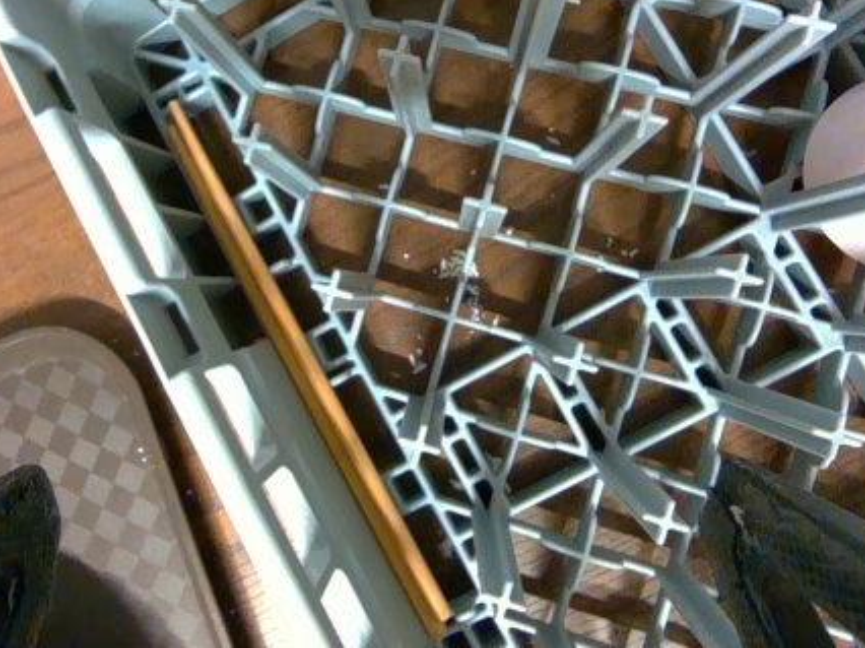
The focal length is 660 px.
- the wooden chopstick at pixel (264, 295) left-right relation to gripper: left
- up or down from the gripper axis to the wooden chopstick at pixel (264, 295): down
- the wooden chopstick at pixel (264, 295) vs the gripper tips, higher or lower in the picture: higher
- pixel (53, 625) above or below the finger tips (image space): below
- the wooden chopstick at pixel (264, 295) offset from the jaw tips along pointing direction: 176 millimeters
